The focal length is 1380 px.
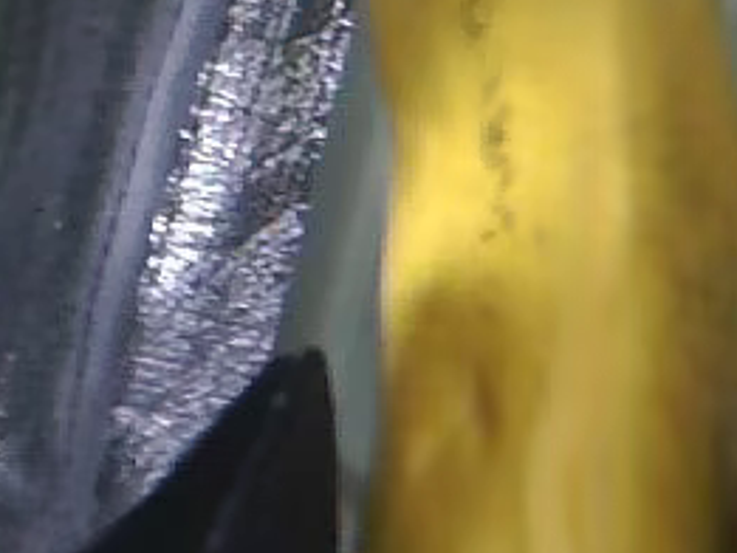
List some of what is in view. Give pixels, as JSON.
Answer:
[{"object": "banana", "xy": [535, 269]}]

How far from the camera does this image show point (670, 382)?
10.3 cm

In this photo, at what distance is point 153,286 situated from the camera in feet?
0.942

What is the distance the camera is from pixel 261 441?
0.103 meters

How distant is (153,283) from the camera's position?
0.942 feet

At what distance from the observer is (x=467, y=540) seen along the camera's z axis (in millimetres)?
104

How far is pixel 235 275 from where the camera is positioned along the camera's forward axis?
28.8 centimetres

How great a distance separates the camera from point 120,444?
0.989 ft

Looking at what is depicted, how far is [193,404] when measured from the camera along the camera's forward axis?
300 mm
